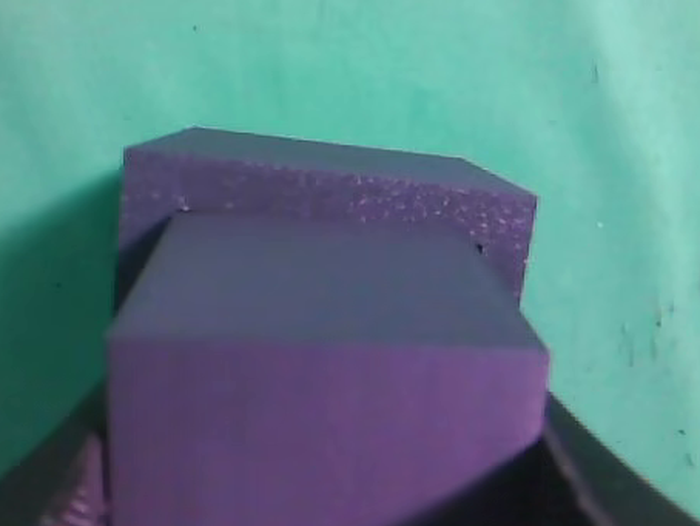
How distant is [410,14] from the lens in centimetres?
21.8

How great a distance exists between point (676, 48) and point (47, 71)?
184 mm

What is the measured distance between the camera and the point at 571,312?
23.8 cm

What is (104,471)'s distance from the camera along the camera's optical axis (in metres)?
0.091

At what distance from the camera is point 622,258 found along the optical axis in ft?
0.771

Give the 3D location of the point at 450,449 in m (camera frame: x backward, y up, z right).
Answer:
(-0.098, -0.023, 0.013)

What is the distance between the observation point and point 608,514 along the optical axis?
8.2 cm

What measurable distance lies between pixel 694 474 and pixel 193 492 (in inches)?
8.13

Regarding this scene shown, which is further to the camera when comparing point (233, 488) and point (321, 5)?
point (321, 5)

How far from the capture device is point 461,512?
100mm

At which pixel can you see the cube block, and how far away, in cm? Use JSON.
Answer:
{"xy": [324, 400], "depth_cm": 9.4}

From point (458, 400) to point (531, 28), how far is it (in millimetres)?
154

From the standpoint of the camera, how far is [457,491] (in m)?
0.099

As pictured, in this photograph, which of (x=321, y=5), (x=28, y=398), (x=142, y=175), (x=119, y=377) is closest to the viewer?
(x=119, y=377)

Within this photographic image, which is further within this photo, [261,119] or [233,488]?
[261,119]

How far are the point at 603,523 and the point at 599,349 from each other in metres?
0.169

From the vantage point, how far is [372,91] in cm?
22.2

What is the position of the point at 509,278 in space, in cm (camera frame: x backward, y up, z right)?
(-15.4, -0.3, 3.2)
